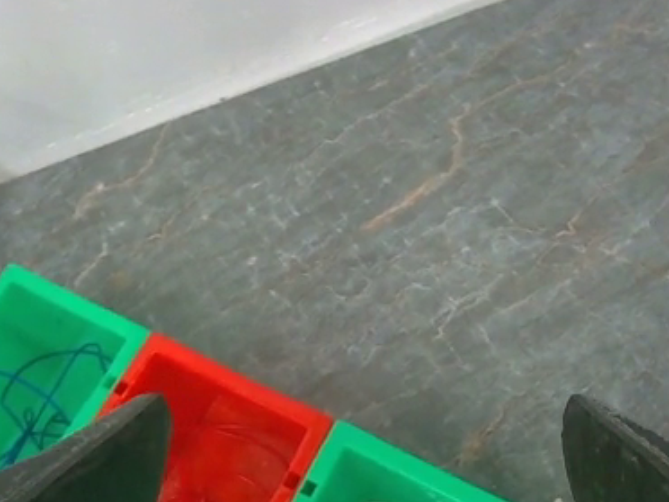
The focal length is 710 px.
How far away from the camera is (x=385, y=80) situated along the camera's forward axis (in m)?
0.548

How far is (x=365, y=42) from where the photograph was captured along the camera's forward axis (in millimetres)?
576

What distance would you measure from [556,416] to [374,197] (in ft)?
0.646

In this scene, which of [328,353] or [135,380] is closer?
[135,380]

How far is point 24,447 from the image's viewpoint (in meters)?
0.460

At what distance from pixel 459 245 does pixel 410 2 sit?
0.227 m

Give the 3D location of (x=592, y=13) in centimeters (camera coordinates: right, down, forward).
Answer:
(19.2, -17.6, 52.8)

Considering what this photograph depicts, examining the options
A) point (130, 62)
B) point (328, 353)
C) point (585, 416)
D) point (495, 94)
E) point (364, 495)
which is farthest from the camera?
point (130, 62)

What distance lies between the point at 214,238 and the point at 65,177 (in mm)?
161

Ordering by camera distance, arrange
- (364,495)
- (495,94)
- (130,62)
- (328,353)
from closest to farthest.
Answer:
(364,495) < (328,353) < (495,94) < (130,62)

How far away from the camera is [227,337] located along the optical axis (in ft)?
1.529

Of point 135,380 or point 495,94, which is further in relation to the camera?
point 495,94

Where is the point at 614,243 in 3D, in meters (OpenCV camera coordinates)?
(0.172, -0.004, 0.425)

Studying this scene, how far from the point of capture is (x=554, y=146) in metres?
0.474

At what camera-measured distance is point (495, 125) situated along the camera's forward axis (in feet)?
1.631

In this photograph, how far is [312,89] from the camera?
0.565m

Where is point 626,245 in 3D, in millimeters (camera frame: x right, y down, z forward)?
(179, -3, 422)

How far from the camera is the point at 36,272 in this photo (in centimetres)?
54.3

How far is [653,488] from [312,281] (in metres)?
0.379

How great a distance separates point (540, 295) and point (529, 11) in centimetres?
24.5

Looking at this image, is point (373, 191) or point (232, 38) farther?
point (232, 38)

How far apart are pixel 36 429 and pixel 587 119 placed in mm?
422

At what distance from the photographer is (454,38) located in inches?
21.72
